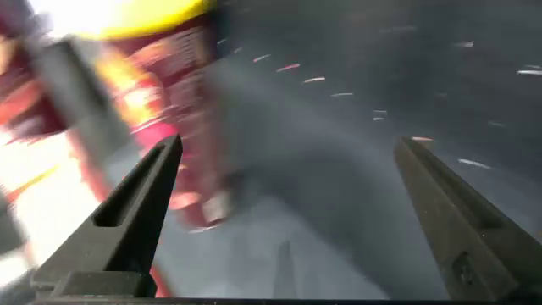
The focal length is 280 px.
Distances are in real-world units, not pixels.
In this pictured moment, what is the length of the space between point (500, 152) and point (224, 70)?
0.414m

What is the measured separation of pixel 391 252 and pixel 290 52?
1.023 ft

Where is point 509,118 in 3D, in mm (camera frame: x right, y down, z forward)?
(238, -33, 271)

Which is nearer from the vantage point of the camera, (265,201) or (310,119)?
(265,201)

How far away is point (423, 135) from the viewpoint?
318mm

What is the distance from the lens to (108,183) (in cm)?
32.8

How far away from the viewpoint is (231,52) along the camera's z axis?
51.1cm

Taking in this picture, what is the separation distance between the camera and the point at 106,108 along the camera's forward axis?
431 mm

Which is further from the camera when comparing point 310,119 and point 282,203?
point 310,119

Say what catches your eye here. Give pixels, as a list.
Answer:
- standing can (161, 110)

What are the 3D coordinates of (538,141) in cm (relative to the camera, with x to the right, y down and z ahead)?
(25.3, -0.9, 25.8)

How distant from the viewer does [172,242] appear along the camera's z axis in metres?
0.286

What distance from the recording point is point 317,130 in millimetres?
391

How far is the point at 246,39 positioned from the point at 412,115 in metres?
0.307

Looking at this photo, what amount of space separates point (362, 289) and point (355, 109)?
0.727 ft

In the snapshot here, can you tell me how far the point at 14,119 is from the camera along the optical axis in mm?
271

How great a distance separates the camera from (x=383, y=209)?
12.01 inches
